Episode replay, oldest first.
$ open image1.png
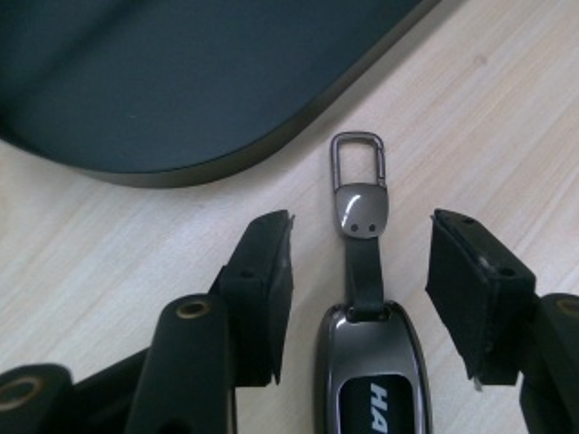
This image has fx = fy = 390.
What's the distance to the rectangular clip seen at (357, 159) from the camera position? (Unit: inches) Maybe 6.2 inches.
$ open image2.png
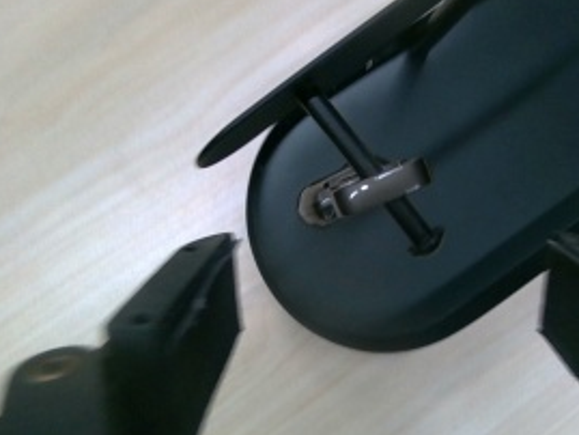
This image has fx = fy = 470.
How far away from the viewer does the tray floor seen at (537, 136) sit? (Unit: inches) That's 10.6 inches.
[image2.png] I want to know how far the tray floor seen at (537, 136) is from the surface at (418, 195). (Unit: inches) That's roughly 3.2 inches.
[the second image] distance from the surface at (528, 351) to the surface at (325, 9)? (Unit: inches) It's about 9.4 inches.
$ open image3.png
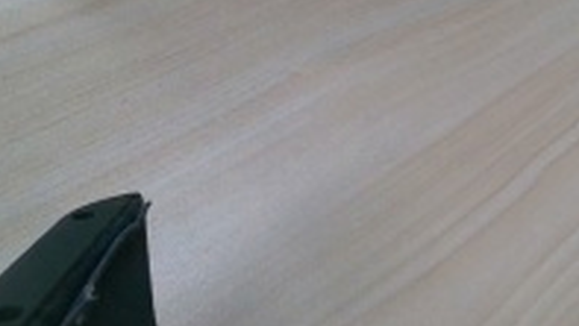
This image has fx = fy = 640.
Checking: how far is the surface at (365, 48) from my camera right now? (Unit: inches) The camera is 7.7 inches from the surface at (365, 48).
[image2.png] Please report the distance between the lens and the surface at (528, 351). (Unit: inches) Roughly 10.6 inches.
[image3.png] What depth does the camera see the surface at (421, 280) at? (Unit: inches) Looks like 6.3 inches.
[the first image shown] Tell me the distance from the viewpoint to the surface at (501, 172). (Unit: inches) Estimated at 6.3 inches.
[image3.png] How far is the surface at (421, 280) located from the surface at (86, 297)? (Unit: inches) Best guess: 4.1 inches.
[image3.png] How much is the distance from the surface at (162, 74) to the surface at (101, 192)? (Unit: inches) roughly 1.5 inches
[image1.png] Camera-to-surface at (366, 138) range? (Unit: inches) Around 6.1 inches.
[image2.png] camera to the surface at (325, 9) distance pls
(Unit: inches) Close to 10.8 inches.
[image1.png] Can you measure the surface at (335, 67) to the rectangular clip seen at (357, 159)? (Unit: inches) Somewhere around 1.5 inches.
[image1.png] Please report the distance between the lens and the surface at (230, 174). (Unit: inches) 6.0 inches.
